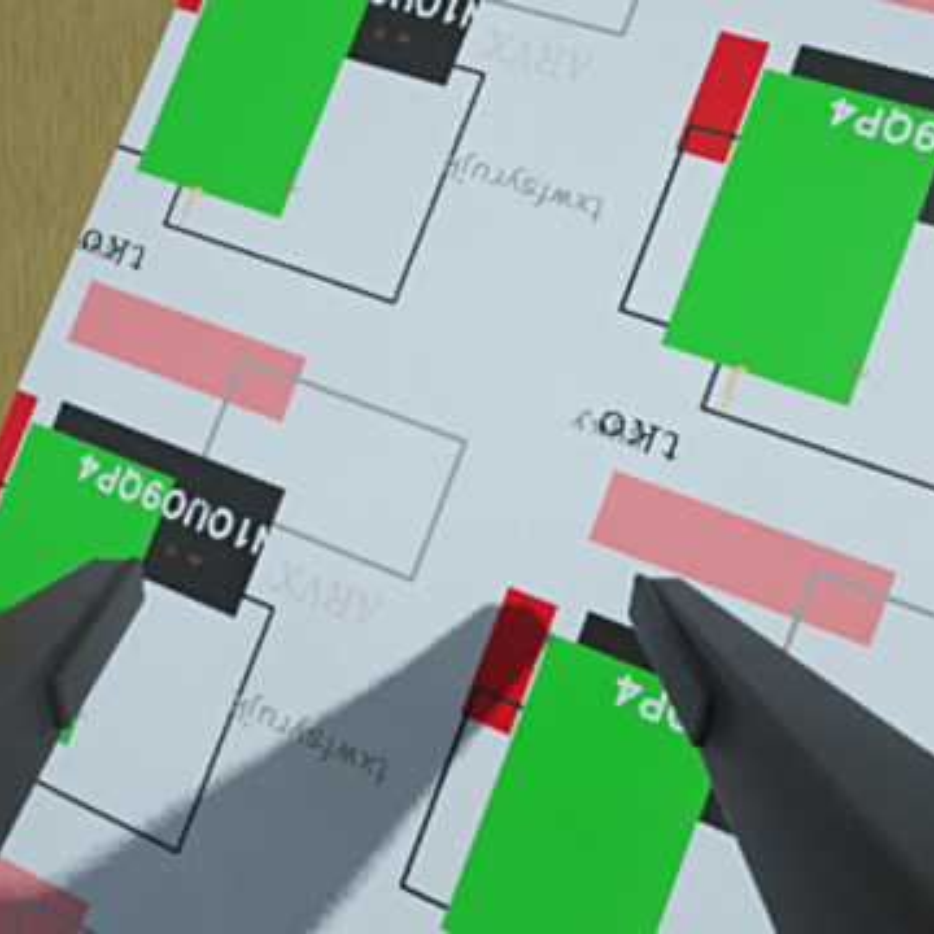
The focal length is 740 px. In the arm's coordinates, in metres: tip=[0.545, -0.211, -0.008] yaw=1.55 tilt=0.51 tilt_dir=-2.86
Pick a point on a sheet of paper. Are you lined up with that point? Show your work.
Sheet of paper: pixel (579, 390)
Going straight down, the gripper lands at: (408, 578)
Error right in the image ≈ 0.031 m
Error up in the image ≈ 0.037 m
Image right, in the arm's axes = (cos(yaw), sin(yaw)) = (cos(1.55), sin(1.55)) = (0.021, 1.000)
Image up, in the arm's axes = (-sin(yaw), cos(yaw)) = (-1.000, 0.021)
Move = error right * image right + error up * image up = 0.031 * (0.021, 1.000) + 0.037 * (-1.000, 0.021) = (-0.036, 0.032) m
New position = tip + move = (0.545, -0.211) + (-0.036, 0.032) = (0.509, -0.179) m
Length of the move = sqrt((-0.036)^2 + 0.032^2) = 0.048 m
Lined up (within 0.02 m)? 0.048 >= 0.02, so no
